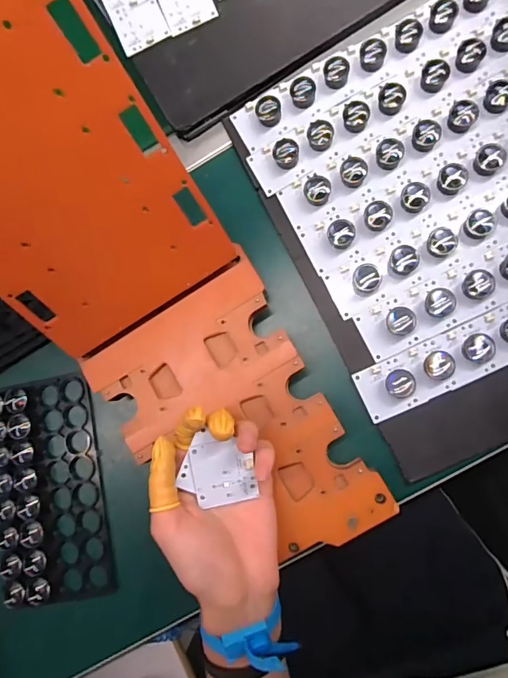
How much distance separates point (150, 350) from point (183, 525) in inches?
5.79

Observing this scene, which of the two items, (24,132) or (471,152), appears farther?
(471,152)

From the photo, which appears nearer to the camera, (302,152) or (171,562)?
(171,562)

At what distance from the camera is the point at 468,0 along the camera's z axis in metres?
0.392

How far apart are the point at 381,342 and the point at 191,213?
0.187 metres

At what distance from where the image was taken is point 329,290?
1.285 feet

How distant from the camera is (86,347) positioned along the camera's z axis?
375 mm

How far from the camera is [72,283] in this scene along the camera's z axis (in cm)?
33.4

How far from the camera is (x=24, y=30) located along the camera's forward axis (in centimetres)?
24.1

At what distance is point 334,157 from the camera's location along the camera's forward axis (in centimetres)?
40.1

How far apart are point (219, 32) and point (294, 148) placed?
5.68 inches

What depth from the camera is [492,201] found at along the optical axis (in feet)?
1.248

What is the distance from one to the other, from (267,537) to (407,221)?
27.8cm

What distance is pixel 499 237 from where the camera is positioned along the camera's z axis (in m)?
0.373

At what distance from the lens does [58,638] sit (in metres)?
0.394

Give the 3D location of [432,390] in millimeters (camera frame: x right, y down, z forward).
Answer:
(146, 42, 368)

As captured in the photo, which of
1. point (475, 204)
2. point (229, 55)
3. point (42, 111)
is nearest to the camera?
point (42, 111)

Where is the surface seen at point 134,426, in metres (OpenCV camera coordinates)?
(-0.099, 0.072, 0.372)

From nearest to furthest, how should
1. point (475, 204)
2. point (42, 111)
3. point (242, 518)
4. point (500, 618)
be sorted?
point (42, 111) → point (242, 518) → point (475, 204) → point (500, 618)

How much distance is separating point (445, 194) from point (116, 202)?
270 mm

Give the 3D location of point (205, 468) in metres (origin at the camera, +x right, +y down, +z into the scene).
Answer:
(-0.034, 0.091, 0.317)

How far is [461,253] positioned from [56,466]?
40.1 cm

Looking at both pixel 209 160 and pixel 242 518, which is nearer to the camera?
pixel 242 518
